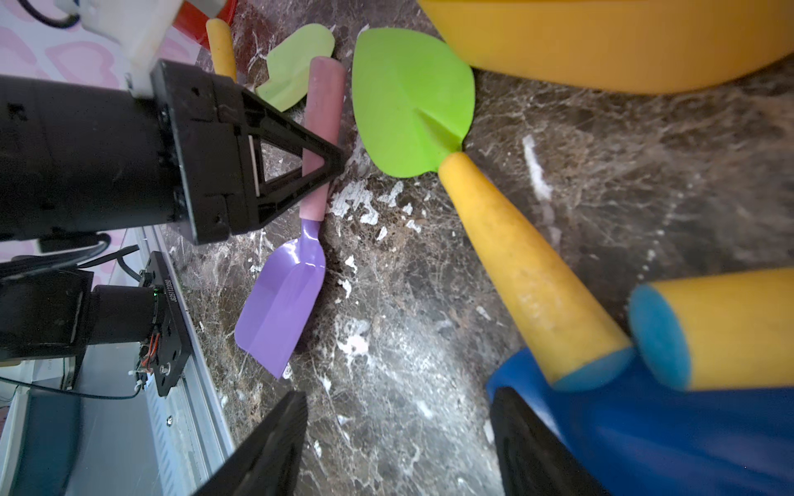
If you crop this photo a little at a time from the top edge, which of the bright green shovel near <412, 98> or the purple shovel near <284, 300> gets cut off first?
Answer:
the bright green shovel
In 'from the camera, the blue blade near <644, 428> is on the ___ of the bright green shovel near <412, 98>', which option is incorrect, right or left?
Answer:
left
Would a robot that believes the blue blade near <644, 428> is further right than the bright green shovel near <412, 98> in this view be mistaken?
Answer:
no
